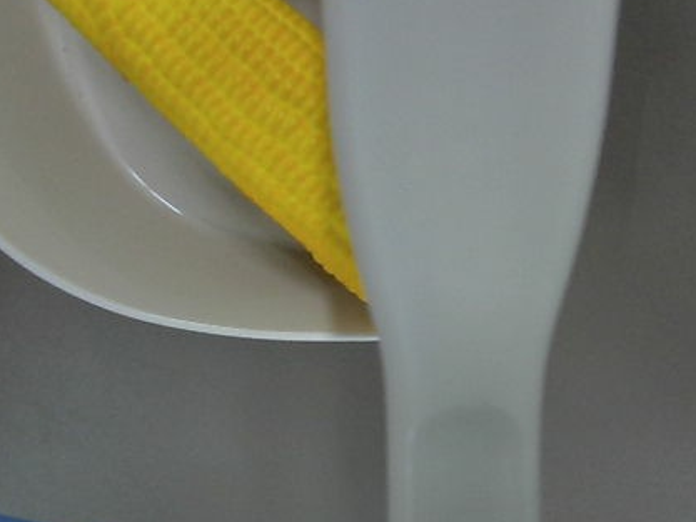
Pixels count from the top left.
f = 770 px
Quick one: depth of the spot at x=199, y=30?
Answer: About 0.213 metres
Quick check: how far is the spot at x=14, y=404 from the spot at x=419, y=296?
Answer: About 0.325 metres
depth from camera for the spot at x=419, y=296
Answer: About 0.120 metres
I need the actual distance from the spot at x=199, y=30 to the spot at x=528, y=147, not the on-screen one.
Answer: About 0.123 metres
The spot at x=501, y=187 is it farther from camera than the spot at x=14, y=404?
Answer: No
